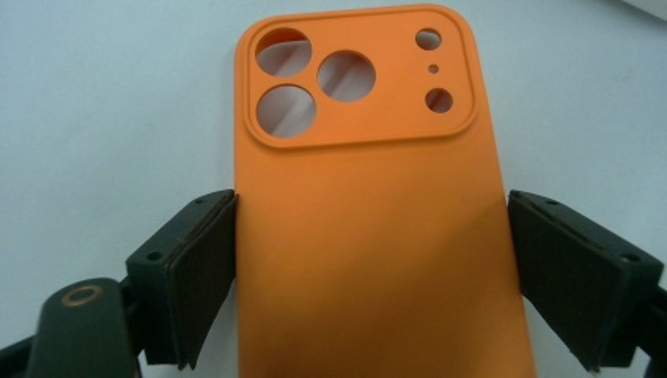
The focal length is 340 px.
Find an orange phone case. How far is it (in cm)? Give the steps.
Location: (378, 279)
Edges: (240, 197), (502, 190)
Size in the image = sqrt((502 - 240)^2 + (197 - 190)^2) = 262 px
Real size ≈ 6.6 cm
Depth = focal length * real size / size in the image = 340 * 6.6 / 262 = 8.6 cm
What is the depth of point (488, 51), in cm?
11.7
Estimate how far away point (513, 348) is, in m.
0.080
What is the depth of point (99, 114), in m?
0.113
